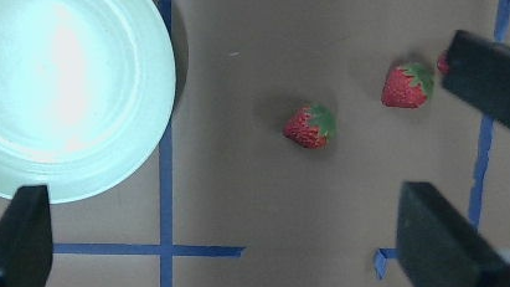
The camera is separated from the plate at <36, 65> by 42.3 cm.
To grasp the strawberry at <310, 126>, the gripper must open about 3.0 cm.
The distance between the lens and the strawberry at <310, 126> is 40.9 cm.
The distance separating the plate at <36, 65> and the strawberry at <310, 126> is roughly 20.2 cm.
